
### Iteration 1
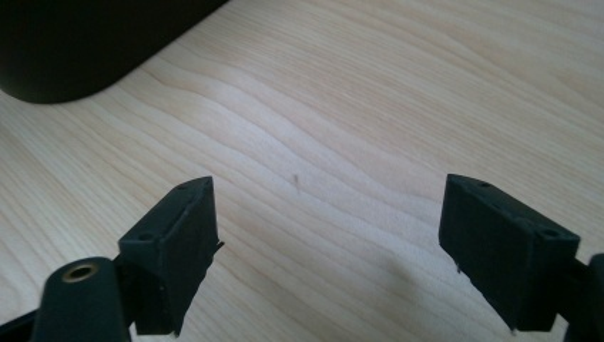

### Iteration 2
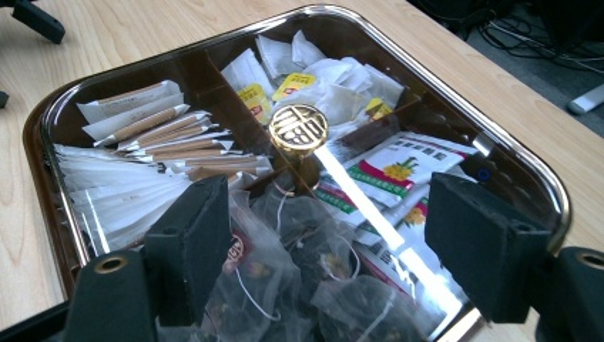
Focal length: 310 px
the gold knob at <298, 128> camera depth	8.1 inches
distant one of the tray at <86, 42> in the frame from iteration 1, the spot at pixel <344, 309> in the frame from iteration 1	The tray at <86, 42> in the frame from iteration 1
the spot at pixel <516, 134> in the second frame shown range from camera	11.8 inches
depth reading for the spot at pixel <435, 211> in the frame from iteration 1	5.2 inches
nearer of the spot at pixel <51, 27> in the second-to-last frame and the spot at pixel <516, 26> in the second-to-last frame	The spot at pixel <51, 27> in the second-to-last frame
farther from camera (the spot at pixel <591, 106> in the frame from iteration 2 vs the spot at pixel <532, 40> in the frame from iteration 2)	The spot at pixel <532, 40> in the frame from iteration 2
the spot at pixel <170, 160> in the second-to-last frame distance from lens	5.7 inches
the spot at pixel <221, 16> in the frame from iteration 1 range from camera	7.9 inches
